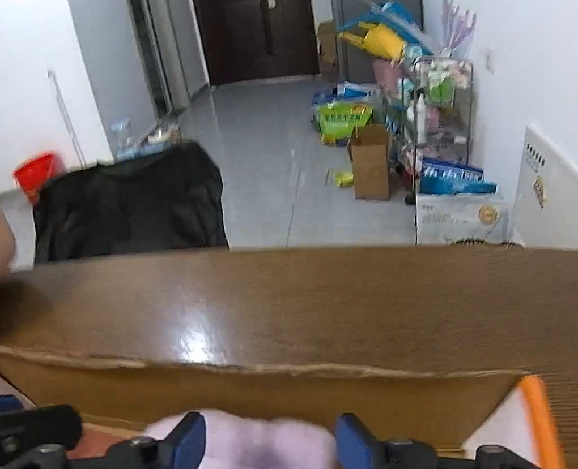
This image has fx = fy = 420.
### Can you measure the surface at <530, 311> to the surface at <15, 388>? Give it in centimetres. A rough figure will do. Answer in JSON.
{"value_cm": 38}

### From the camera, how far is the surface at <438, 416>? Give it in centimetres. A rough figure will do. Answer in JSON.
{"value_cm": 19}

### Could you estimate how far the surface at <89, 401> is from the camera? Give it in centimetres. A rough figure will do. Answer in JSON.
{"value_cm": 22}

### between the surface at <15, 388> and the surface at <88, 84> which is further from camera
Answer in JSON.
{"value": "surface at <88, 84>"}

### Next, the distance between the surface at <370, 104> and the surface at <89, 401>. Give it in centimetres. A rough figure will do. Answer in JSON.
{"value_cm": 245}

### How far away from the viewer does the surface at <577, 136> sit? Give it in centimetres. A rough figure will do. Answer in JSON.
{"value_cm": 83}

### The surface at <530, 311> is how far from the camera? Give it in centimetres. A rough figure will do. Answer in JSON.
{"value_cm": 28}

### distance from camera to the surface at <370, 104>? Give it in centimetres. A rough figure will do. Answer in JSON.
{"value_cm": 242}

